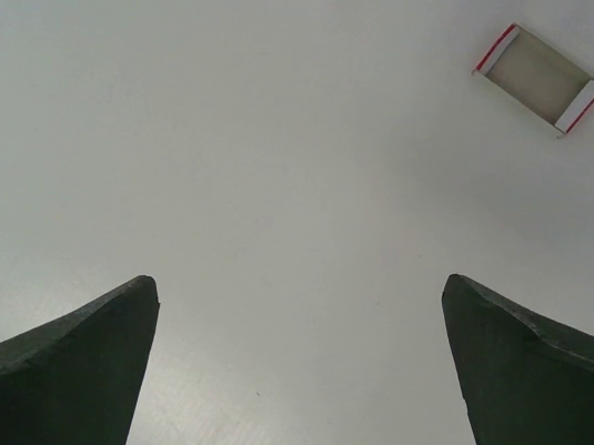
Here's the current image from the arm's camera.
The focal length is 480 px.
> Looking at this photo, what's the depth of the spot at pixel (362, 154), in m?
0.303 m
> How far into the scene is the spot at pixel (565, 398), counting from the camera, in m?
0.080 m
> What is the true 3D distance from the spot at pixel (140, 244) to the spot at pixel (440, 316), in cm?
19.8 cm
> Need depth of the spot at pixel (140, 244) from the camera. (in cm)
31.7 cm
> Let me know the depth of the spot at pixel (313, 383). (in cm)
29.7 cm
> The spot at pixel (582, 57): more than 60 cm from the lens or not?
no
